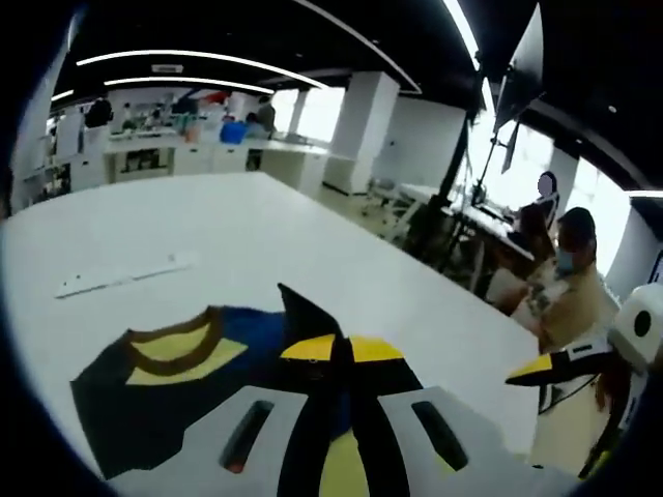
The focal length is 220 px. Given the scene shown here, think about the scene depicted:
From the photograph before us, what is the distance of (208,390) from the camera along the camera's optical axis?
0.463 ft

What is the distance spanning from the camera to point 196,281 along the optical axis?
26.7 centimetres

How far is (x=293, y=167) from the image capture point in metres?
2.825

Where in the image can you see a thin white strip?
(119, 275)

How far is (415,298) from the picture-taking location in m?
0.377

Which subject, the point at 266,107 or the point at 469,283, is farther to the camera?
the point at 266,107

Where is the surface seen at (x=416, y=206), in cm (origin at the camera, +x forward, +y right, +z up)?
(192.1, 70.1, 34.3)

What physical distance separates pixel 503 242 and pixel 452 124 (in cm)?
436.2

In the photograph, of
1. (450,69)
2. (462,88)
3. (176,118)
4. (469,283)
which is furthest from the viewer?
(176,118)

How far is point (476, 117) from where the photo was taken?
0.503m

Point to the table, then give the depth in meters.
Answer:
[239, 217], 0.483 meters

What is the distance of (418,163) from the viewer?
416.1 centimetres

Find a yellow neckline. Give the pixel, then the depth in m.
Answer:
(167, 351), 0.155 m

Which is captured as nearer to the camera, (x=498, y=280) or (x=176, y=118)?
(x=498, y=280)

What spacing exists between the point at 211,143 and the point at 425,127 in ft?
13.193

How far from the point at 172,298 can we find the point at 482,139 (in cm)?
453.6

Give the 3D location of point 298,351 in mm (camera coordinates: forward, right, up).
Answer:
(89, -19, -48)

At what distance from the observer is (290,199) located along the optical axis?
2.281 ft

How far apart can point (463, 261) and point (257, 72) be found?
21.372ft

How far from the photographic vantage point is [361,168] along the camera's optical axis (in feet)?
13.003
